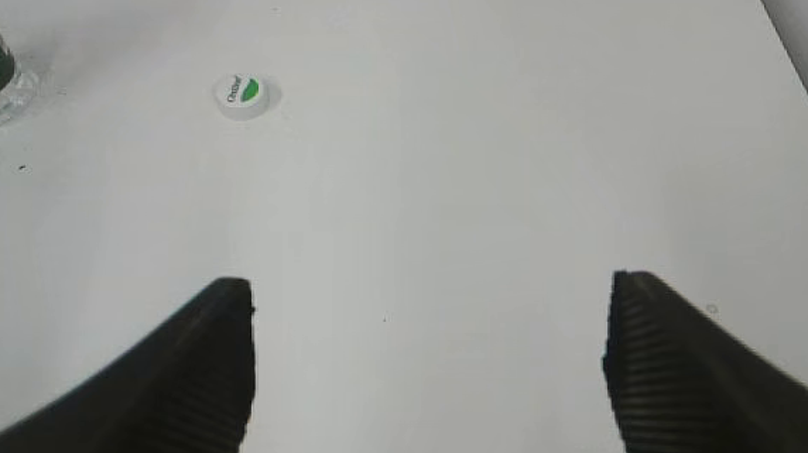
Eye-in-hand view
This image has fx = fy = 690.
How far does the hand need to go straight ahead to be even with the bottle seen at column 10, row 85?
(A) 31.1 cm
(B) 20.6 cm
(C) 47.0 cm
(D) 70.9 cm
(A) 31.1 cm

hmm, the bottle seen at column 10, row 85... left of my hand or right?
(A) left
(B) right
(A) left

